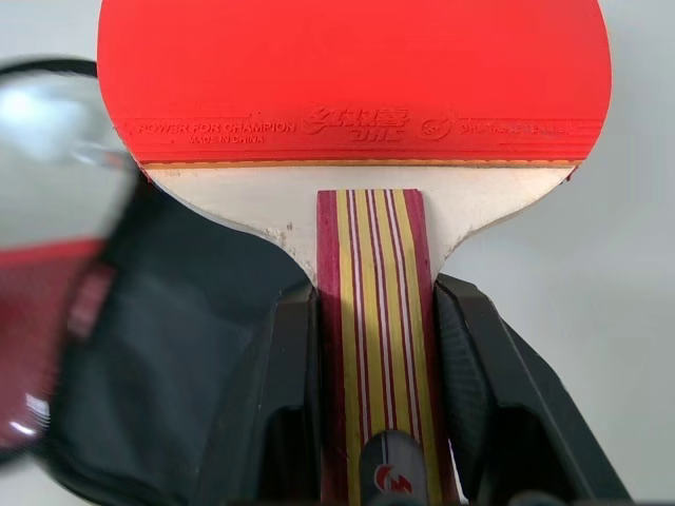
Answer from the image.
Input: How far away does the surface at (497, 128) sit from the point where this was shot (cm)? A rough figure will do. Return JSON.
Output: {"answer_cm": 11}
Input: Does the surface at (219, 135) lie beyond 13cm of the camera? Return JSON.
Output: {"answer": false}
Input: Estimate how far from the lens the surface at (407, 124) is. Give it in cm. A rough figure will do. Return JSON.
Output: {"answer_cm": 11}
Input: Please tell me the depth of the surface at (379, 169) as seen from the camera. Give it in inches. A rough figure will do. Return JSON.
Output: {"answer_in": 4}
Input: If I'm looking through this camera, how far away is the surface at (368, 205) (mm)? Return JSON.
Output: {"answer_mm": 97}
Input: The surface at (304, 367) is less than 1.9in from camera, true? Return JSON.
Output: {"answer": false}
